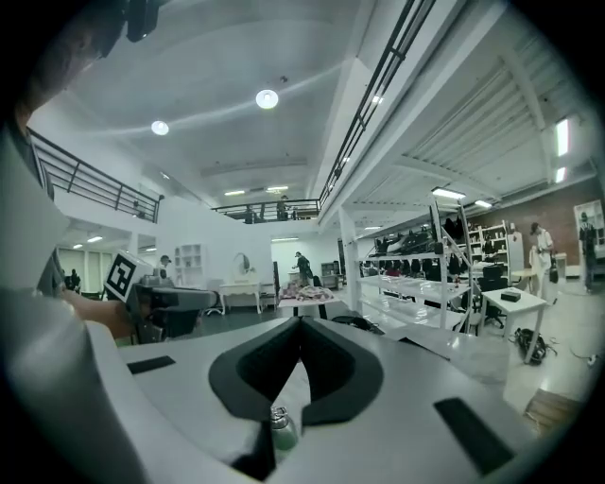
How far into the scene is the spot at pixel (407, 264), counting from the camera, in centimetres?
212.9

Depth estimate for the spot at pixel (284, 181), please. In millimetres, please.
7373

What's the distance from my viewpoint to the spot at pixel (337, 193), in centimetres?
310.6

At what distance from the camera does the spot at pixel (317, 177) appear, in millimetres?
5989

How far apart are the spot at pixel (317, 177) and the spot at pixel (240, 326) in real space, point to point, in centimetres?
616.9

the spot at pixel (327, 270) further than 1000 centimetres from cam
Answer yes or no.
no

